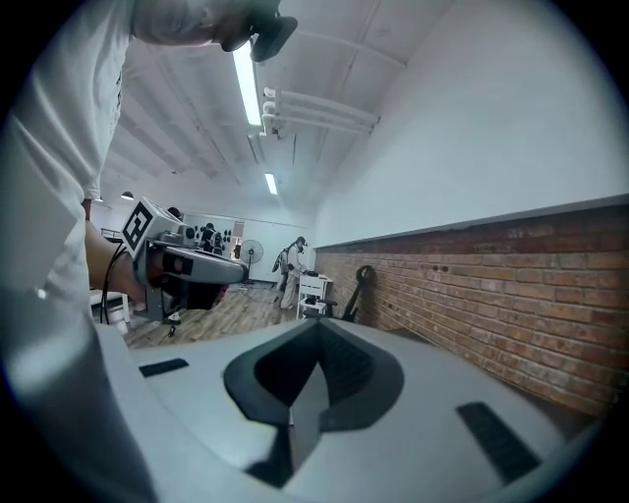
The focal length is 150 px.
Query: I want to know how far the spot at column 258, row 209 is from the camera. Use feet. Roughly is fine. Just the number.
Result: 16
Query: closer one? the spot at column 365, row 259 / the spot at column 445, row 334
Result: spot at column 445, row 334
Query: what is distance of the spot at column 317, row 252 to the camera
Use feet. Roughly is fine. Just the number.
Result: 15
